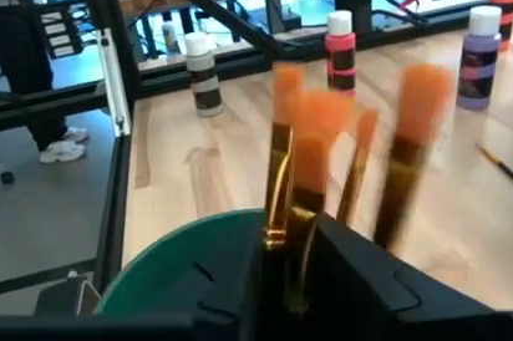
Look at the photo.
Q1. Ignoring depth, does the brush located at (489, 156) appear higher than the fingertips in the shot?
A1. Yes

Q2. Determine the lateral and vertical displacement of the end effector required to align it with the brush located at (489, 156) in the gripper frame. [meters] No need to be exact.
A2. Right by 0.20 m, down by 0.06 m

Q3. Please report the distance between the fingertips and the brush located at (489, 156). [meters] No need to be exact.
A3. 0.31 m

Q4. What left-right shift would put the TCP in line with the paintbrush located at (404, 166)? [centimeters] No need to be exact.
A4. Right by 3 cm

